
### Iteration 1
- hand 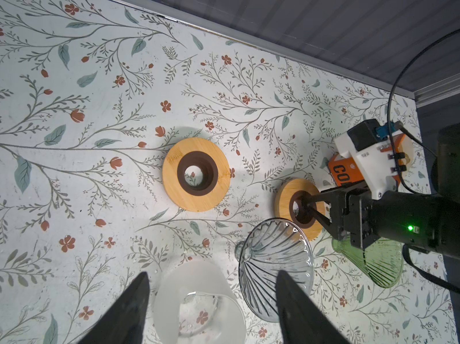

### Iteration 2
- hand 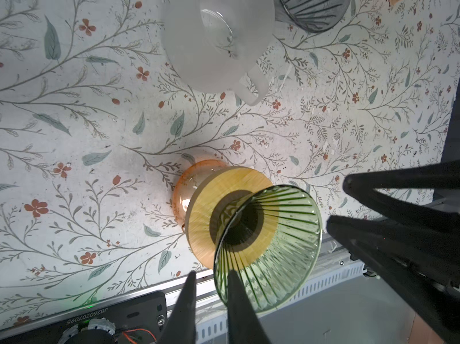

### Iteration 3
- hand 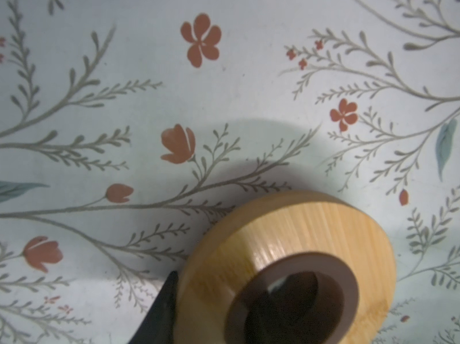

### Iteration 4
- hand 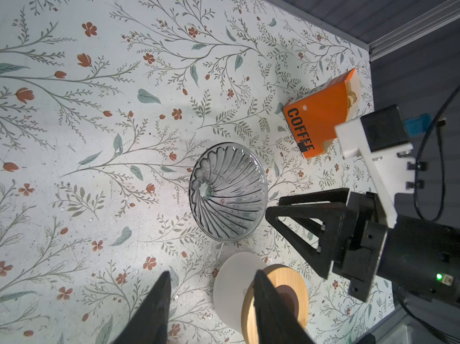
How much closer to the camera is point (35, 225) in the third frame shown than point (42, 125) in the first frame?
143 millimetres
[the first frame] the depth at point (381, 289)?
436 millimetres
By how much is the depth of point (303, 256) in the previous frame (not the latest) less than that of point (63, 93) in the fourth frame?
134 millimetres
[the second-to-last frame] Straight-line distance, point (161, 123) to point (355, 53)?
93 millimetres
